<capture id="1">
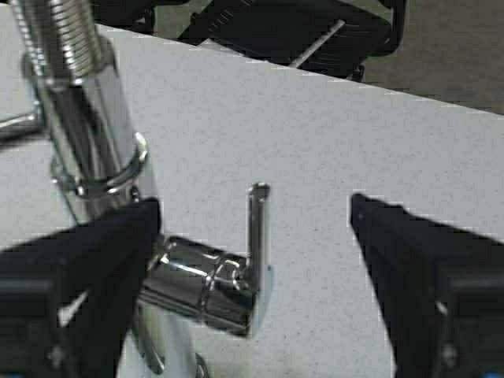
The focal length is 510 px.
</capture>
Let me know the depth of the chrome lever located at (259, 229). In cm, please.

20

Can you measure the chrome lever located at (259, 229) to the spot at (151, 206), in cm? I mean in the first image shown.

8

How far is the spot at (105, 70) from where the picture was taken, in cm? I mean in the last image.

17

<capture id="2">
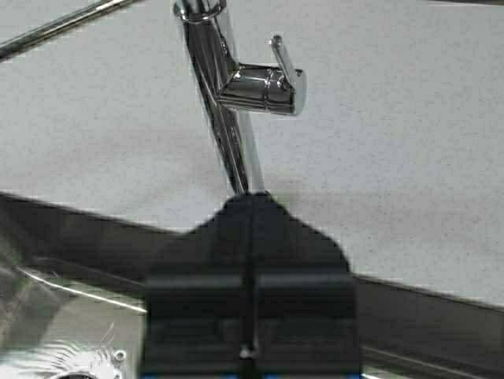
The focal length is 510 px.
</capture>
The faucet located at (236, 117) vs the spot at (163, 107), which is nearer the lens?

faucet located at (236, 117)

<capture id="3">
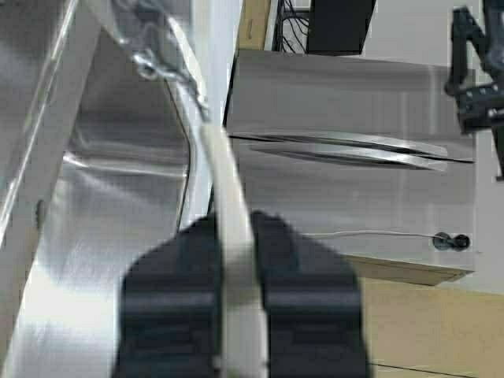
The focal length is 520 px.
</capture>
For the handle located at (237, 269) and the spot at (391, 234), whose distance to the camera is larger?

spot at (391, 234)

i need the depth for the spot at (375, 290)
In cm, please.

129

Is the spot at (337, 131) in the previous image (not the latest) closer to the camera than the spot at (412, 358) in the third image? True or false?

true

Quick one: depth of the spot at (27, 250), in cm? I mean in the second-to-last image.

69

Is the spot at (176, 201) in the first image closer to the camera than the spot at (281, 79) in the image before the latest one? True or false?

false

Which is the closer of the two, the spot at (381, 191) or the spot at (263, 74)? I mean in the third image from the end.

spot at (381, 191)

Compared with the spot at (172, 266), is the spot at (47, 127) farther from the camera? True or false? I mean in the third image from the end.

false

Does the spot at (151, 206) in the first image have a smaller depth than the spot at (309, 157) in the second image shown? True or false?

true

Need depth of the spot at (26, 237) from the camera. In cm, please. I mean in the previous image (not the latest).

67

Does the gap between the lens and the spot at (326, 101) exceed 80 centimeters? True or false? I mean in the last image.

true

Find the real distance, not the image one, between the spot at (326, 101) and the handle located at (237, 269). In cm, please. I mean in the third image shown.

121

